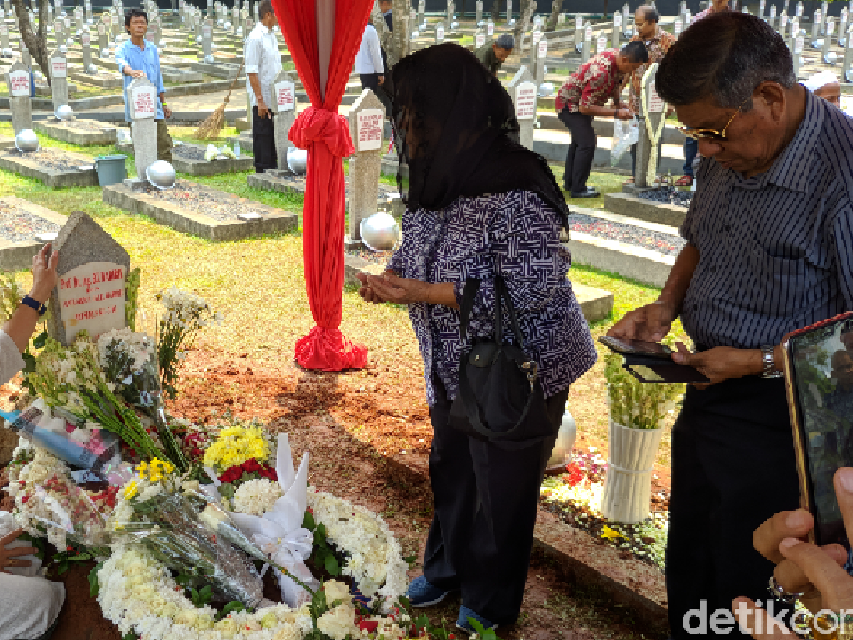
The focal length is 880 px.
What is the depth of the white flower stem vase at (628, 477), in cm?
336.1
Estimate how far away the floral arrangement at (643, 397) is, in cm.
324.8
